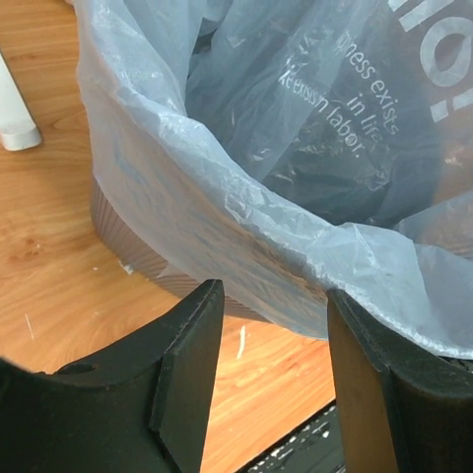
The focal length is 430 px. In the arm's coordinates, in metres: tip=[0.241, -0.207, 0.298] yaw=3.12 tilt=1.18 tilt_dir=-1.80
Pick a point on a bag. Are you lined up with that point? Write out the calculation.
Bag: pixel (325, 148)
Spot straight below the gripper: (137, 326)
Offset right in the image ≈ 0.076 m
Offset up in the image ≈ 0.111 m
Image right, in the arm's axes = (cos(yaw), sin(yaw)) = (cos(3.12), sin(3.12)) = (-1.000, 0.022)
Image up, in the arm's axes = (-sin(yaw), cos(yaw)) = (-0.022, -1.000)
Move = offset right × image right + offset up × image up = 0.076 × (-1.000, 0.022) + 0.111 × (-0.022, -1.000) = (-0.078, -0.109) m
Target = tip + move = (0.241, -0.207) + (-0.078, -0.109) = (0.163, -0.316) m
Distance to move = √((-0.078)² + (-0.109)²) = 0.134 m
Lined up (within 0.02 m)? 0.134 ≥ 0.02, so no
